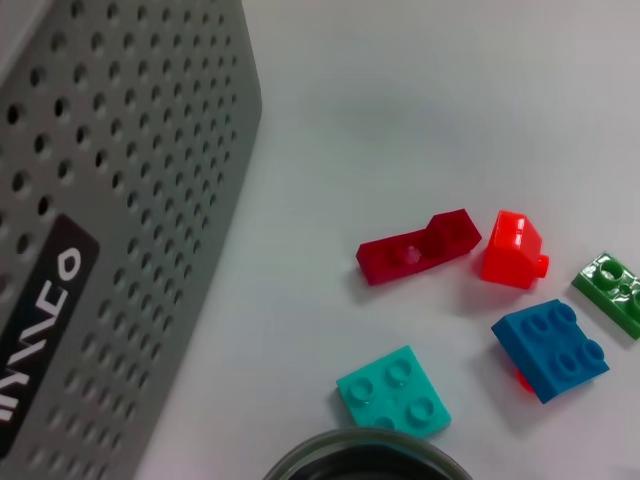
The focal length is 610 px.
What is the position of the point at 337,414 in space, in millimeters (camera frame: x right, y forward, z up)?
(9, 230, -64)

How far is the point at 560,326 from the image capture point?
22.0 cm

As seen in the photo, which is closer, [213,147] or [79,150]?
[79,150]

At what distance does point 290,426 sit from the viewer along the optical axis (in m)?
0.229

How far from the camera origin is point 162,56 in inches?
7.09

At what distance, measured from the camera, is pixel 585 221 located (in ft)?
0.833

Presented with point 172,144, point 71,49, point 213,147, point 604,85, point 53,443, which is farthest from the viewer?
point 604,85

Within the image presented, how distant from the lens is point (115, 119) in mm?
161

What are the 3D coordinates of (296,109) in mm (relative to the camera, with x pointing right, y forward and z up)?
(-8, 295, 65)

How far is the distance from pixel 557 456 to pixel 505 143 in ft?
0.437

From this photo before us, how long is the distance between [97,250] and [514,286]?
16.0cm

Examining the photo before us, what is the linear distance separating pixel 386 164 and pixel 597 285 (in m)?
0.101

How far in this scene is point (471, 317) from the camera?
0.241 m

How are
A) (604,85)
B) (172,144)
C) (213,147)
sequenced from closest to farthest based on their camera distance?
(172,144), (213,147), (604,85)

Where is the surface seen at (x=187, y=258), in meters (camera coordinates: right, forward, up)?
(-0.045, 0.219, -0.005)

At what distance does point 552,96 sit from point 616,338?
0.116m

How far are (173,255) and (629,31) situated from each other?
9.52 inches

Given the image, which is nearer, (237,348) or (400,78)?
(237,348)

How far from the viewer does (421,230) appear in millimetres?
252

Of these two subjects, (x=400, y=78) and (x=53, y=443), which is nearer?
(x=53, y=443)

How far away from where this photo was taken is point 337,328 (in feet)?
0.802

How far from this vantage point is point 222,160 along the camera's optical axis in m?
0.238

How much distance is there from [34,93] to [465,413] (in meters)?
0.176
